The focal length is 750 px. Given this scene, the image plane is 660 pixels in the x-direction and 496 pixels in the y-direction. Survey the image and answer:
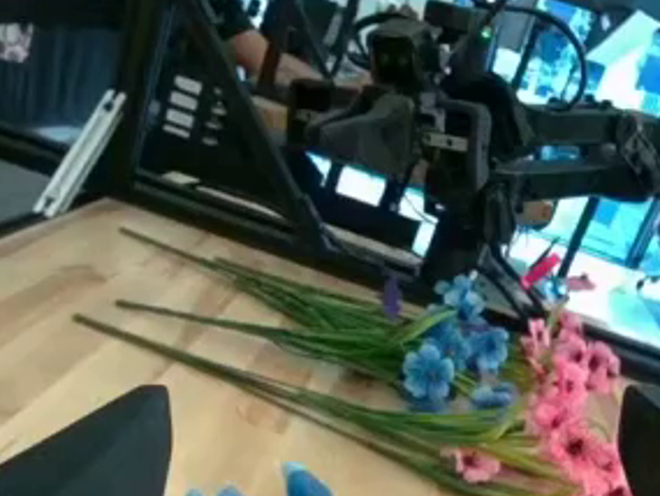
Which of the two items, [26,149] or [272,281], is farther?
[26,149]

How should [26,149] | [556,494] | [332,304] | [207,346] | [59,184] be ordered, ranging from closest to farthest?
1. [556,494]
2. [207,346]
3. [332,304]
4. [59,184]
5. [26,149]

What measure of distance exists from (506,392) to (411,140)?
0.207 meters

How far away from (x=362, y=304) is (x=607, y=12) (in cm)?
351.9

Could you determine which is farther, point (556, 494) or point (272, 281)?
point (272, 281)

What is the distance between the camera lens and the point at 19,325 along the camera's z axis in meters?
0.455

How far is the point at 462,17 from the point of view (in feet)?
1.959

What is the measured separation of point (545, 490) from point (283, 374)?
17.9 centimetres

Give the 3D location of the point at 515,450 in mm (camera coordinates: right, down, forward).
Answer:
(113, 124, 449)

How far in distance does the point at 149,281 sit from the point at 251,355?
0.118m

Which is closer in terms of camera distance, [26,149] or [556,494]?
[556,494]

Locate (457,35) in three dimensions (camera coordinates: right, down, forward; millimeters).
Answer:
(101, -167, 605)

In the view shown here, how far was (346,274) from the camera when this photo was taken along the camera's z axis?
727mm

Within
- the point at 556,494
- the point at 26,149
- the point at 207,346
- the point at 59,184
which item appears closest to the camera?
the point at 556,494

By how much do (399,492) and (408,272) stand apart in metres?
0.375

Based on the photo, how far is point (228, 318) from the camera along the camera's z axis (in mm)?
551

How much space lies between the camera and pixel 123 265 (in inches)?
23.17

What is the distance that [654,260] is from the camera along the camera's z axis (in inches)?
142.91

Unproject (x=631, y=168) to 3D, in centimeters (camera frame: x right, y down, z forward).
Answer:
(29.4, -7.7, 73.2)

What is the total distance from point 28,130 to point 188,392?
509 mm

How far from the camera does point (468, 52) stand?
0.606 meters

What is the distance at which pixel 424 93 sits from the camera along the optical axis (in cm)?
58.7

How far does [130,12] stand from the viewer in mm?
751
